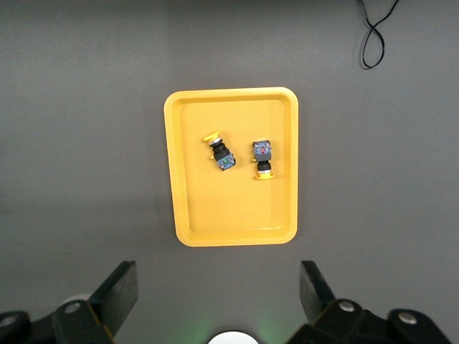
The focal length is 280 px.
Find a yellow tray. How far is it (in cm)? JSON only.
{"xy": [224, 208], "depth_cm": 62.5}
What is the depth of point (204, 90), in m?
0.558
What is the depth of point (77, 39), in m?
0.550
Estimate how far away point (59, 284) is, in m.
0.679
